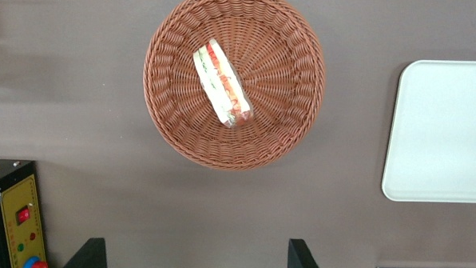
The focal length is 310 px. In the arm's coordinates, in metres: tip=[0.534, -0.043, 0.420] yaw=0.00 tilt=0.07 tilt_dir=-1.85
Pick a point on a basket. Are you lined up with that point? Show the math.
Basket: at (284, 132)
Where the gripper would land: (218, 120)
Gap right in the picture: about 0.115 m
Gap up in the picture: about -0.019 m
Picture right, in the arm's axes = (cos(yaw), sin(yaw)) = (cos(0.00), sin(0.00)) = (1.000, 0.000)
Picture up, in the arm's axes = (-sin(yaw), cos(yaw)) = (0.000, 1.000)
Move = gap right * picture right + gap up * picture up = 0.115 * (1.000, 0.000) + (-0.019) * (0.000, 1.000) = (0.115, -0.019) m
Target = tip + move = (0.534, -0.043) + (0.115, -0.019) = (0.649, -0.062) m
Length of the move = sqrt(0.115^2 + (-0.019)^2) = 0.117 m
Lined up (within 0.02 m)? 0.117 >= 0.02, so no
